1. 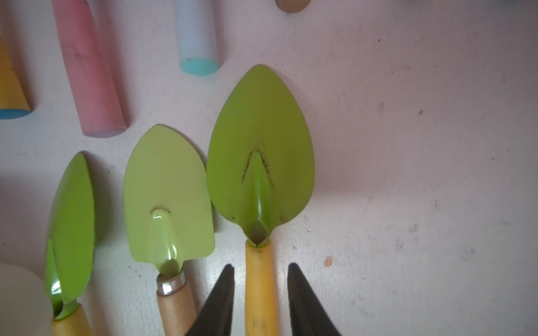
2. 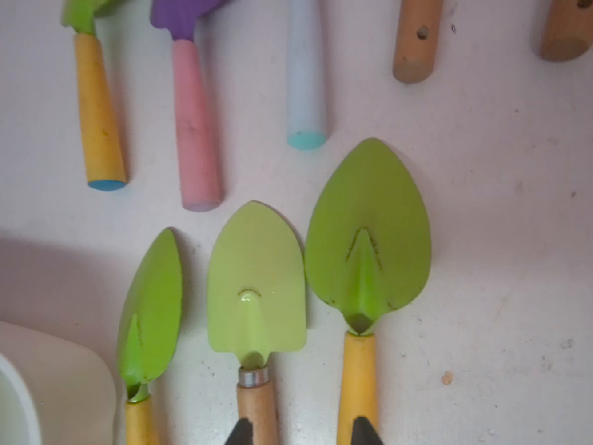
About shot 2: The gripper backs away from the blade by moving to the right.
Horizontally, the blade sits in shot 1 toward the left.
